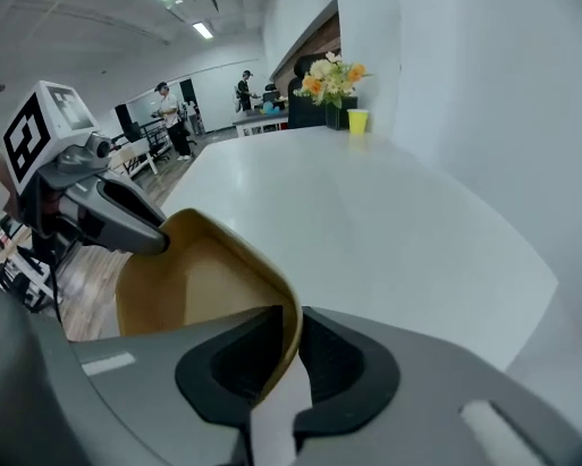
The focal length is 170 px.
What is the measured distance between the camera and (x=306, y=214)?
23.4 centimetres

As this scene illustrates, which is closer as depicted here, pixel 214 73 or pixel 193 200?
pixel 193 200

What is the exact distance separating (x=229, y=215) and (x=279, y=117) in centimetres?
133.0

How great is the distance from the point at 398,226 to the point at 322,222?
0.101 meters

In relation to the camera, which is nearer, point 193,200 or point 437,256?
point 437,256

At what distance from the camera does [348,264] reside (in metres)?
0.172

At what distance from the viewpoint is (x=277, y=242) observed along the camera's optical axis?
20.4 centimetres

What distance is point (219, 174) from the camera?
1.223ft

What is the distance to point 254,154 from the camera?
1.449 ft

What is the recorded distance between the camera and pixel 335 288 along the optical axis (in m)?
0.156

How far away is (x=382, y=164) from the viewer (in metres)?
0.330

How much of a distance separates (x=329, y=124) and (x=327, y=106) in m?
0.070

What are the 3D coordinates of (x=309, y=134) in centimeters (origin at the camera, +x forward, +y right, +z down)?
(55.0, 6.5, -34.8)

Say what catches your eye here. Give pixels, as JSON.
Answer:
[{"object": "container wall", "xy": [197, 278]}]

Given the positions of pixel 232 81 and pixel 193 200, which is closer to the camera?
pixel 193 200

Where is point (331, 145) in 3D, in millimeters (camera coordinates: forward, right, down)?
(439, 115, -244)

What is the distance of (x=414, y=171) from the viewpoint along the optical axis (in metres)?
0.304

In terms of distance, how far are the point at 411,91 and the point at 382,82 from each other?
122 millimetres
